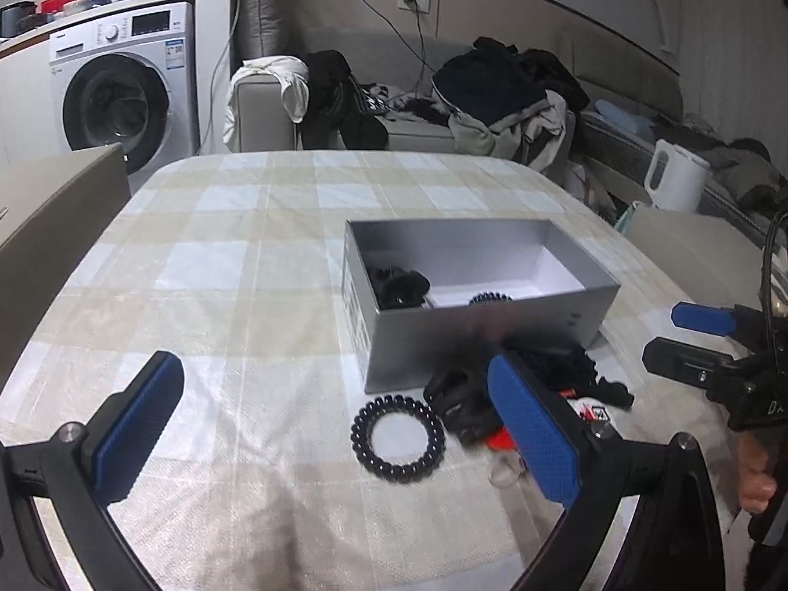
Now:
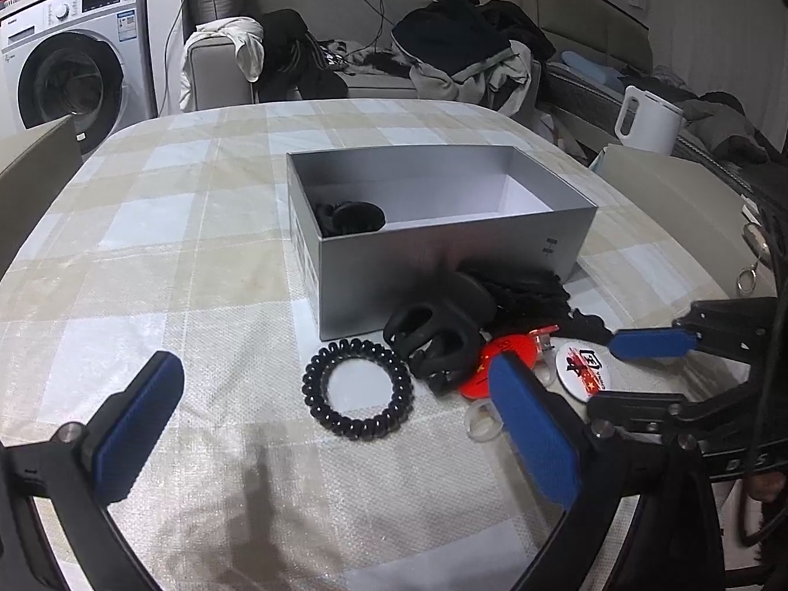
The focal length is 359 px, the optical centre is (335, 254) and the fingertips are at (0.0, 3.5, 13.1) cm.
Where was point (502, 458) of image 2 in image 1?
[516, 501]
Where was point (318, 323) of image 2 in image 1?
[365, 378]
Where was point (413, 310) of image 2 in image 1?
[451, 373]
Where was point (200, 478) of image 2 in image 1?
[254, 507]
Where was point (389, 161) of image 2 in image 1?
[438, 232]
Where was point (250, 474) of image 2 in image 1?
[300, 506]
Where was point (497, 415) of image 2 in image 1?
[515, 465]
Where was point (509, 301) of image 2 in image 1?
[536, 368]
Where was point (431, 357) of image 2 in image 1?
[463, 415]
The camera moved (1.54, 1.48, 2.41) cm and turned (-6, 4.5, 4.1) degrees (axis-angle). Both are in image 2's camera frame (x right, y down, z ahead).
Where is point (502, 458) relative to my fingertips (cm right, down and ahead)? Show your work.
Match in image 1: (516, 501)
Lens distortion: too large to triangulate
Depth by eye ≈ 12.8 cm
Right of the camera ≈ 7.4 cm
Down from the camera ≈ 9.1 cm
From the fingertips = (right, down, depth) − fingertips = (7.4, 9.1, 12.8) − (0.0, 3.5, 13.1) = (7.4, 5.6, -0.3) cm
If I closed now, would that point be between the fingertips? no
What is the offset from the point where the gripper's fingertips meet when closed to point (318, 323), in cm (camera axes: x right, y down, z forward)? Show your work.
Match in image 1: (365, 378)
Lens distortion: too large to triangulate
Depth by eye ≈ 17.7 cm
Right of the camera = (x − centre x) × depth ÷ focal length = (318 − 335) × 17.7 ÷ 359 = -0.8 cm
Down from the camera = (y − centre y) × depth ÷ focal length = (323 − 254) × 17.7 ÷ 359 = 3.4 cm
From the fingertips = (right, down, depth) − fingertips = (-0.8, 3.4, 17.7) − (0.0, 3.5, 13.1) = (-0.8, -0.1, 4.6) cm
If I closed now, would that point be between the fingertips? no
